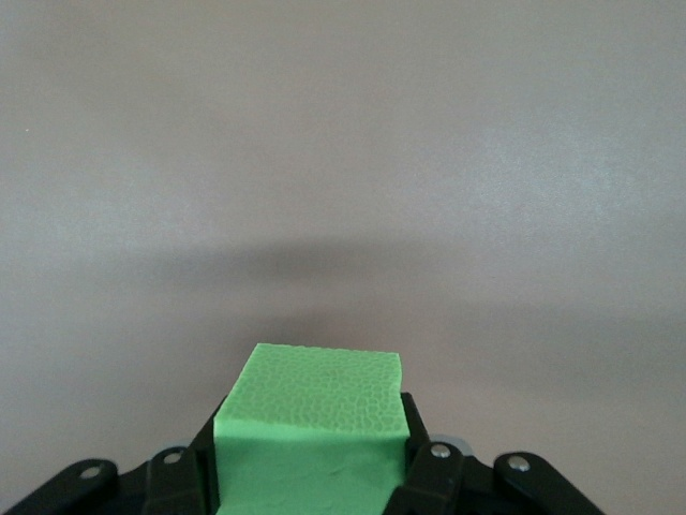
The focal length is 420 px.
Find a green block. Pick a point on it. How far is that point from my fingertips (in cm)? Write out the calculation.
Where the fingertips would meet: pixel (318, 410), depth ≈ 16.4 cm
Green block: pixel (311, 424), depth ≈ 12.8 cm
Forward = object depth − fingertip depth = 12.8 − 16.4 = -3.6 cm
Right of the fingertips ≈ 0.0 cm
Down from the fingertips ≈ -0.9 cm
Distance = √(forward² + right² + down²) = √((-3.6)² + 0.0² + (-0.9)²) = 3.7 cm
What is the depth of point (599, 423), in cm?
30.6
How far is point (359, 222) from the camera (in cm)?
32.1
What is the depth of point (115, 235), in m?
0.353
